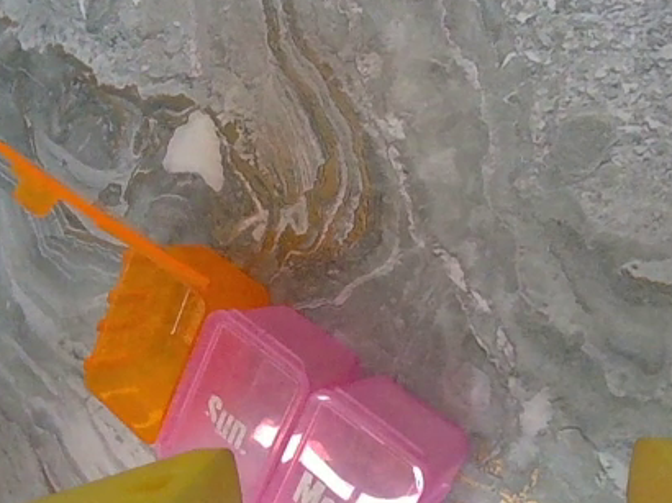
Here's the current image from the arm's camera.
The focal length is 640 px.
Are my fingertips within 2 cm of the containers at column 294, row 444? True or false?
False.
